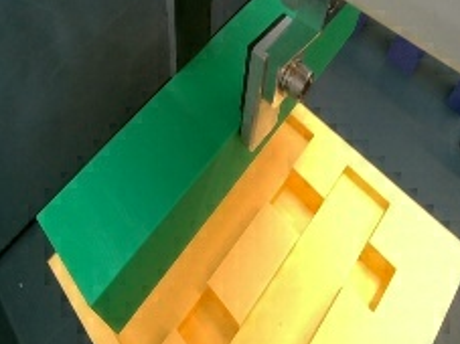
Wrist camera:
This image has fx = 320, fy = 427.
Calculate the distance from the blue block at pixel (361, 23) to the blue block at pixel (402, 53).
6.0 cm
